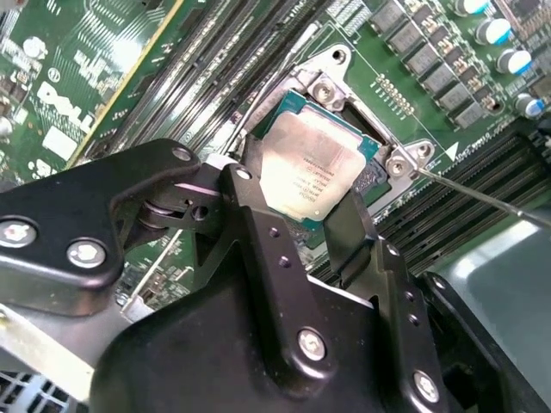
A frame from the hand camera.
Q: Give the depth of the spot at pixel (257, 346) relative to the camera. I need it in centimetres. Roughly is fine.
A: 7 cm
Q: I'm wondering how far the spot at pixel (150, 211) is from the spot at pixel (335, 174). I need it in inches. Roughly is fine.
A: 3 in
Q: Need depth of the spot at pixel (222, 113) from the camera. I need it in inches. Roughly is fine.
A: 6 in
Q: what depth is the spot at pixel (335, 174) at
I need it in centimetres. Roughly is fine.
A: 14 cm
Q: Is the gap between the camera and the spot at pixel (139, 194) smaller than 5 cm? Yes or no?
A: no
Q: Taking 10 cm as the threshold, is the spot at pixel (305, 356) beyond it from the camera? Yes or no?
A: no
